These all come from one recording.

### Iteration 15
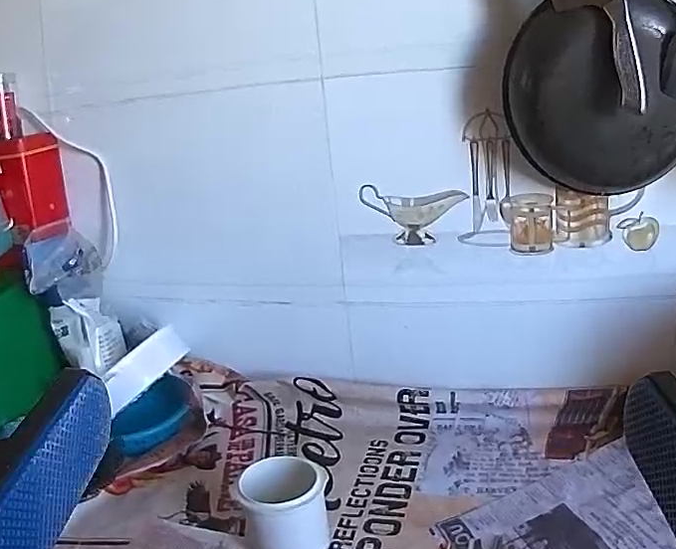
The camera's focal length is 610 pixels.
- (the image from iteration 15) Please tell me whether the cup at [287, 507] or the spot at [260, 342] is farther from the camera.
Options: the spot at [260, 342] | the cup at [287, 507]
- the spot at [260, 342]

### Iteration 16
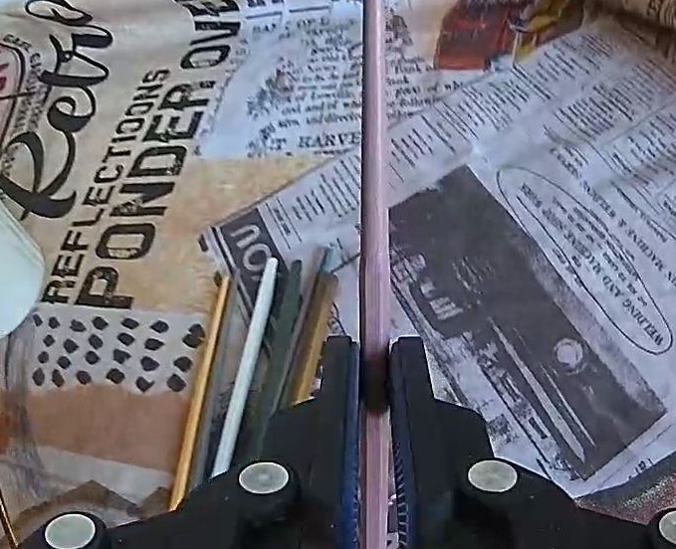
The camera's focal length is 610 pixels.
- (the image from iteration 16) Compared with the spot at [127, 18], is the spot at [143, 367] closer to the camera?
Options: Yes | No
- Yes

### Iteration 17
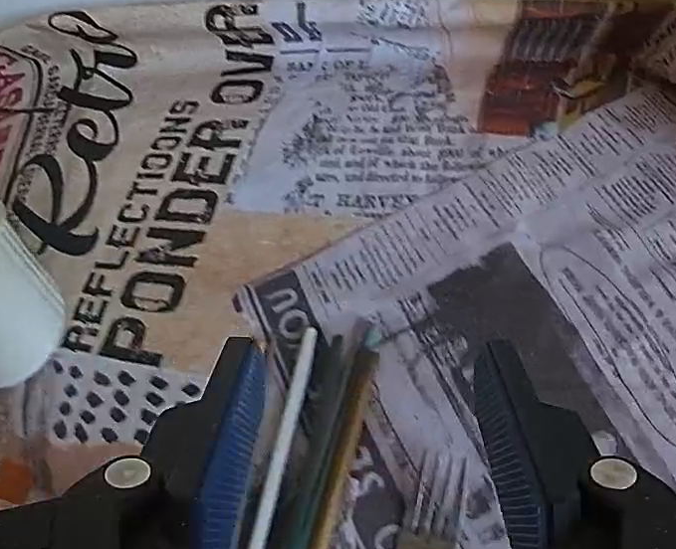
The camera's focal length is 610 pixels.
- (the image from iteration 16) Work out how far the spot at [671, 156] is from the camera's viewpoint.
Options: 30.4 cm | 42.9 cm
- 30.4 cm
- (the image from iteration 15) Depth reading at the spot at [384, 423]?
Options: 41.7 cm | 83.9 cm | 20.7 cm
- 83.9 cm

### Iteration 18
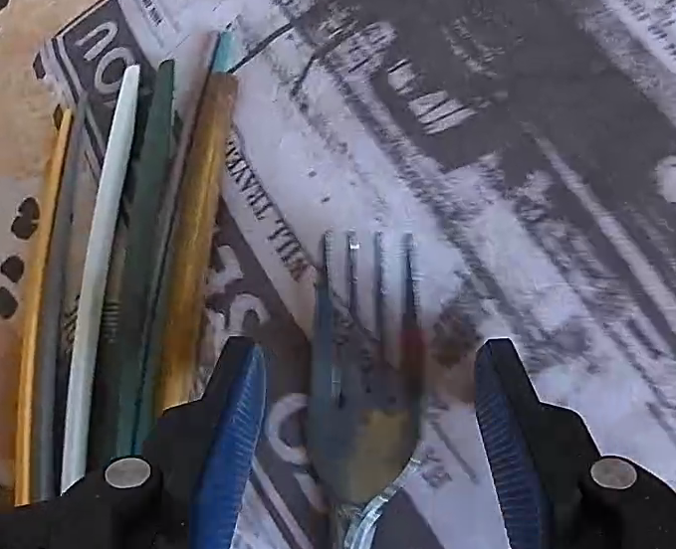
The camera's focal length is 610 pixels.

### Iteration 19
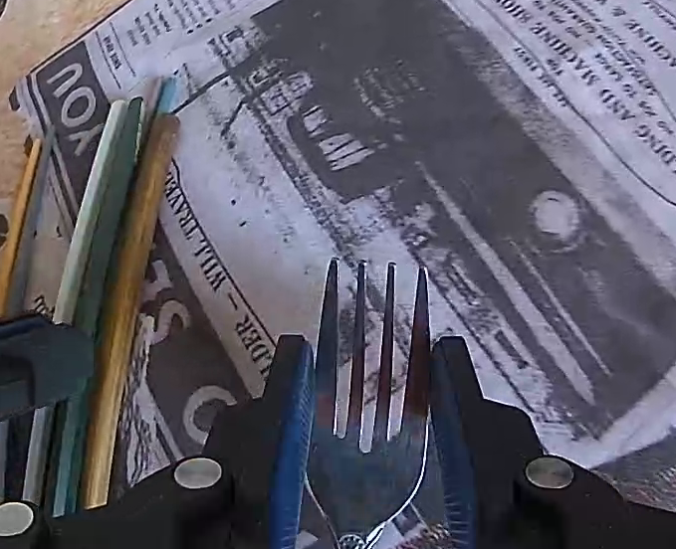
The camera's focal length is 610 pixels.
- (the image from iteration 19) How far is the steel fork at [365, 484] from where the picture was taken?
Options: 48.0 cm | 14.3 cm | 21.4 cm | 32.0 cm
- 14.3 cm

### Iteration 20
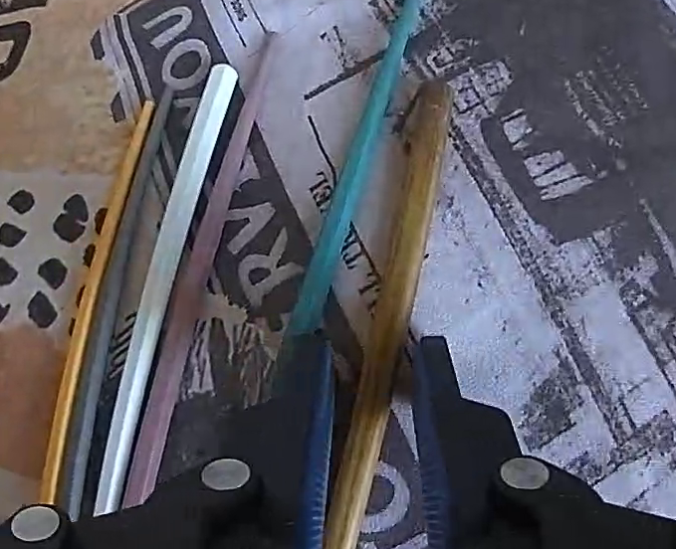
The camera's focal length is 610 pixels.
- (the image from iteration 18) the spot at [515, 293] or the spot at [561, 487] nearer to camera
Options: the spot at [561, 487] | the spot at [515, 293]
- the spot at [561, 487]
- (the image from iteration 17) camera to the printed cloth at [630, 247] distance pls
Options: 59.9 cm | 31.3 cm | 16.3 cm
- 31.3 cm
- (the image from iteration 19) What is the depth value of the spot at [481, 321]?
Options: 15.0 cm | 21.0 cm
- 15.0 cm
